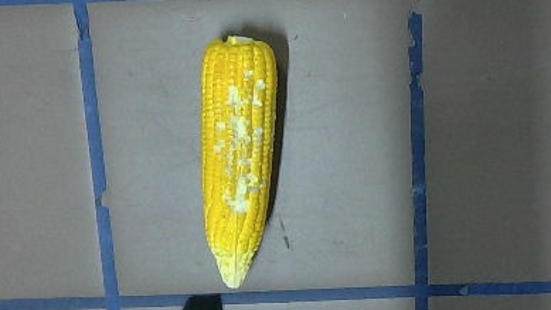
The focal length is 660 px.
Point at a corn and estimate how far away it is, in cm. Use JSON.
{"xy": [240, 64], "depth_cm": 43.8}
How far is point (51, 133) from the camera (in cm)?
49.0
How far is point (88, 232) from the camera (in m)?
0.50
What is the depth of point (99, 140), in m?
0.49
